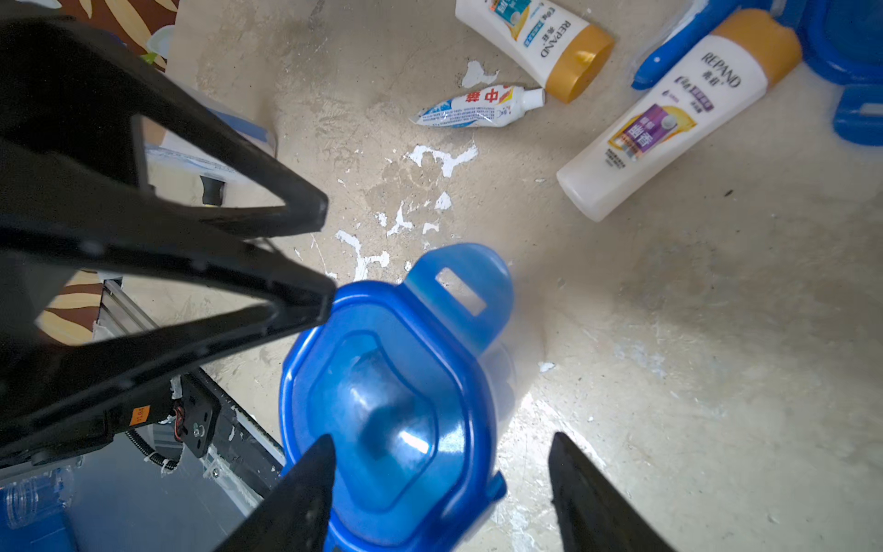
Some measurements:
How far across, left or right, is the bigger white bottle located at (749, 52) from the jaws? 15.6 centimeters right
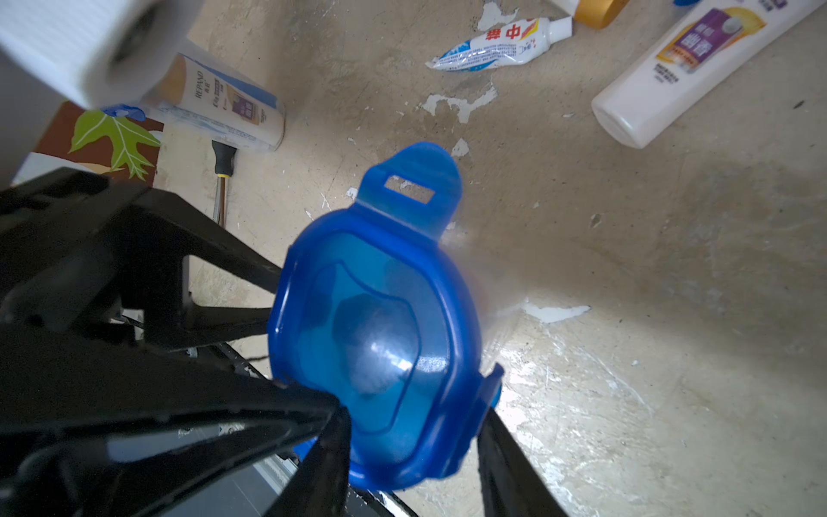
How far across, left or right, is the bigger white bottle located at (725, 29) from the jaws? 15.4 centimeters right
